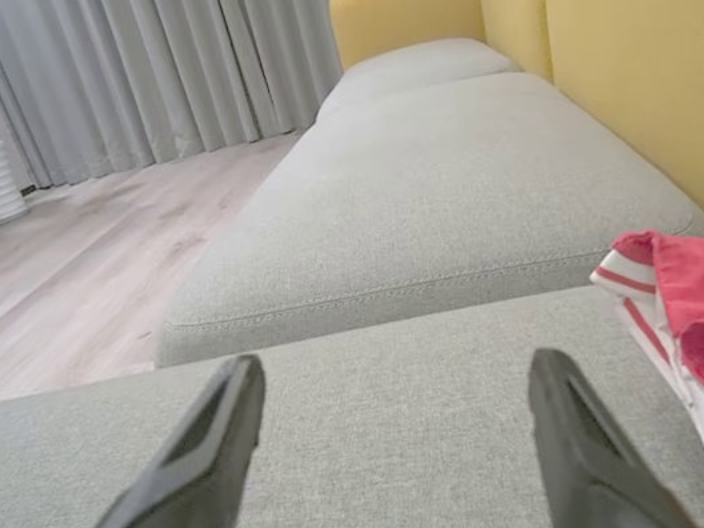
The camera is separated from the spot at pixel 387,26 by 2.73 metres.
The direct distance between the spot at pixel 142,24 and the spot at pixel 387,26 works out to 1.54 metres.
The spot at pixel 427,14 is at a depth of 2.66 metres.
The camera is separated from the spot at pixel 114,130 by 3.80 metres.
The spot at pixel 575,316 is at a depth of 0.38 metres.
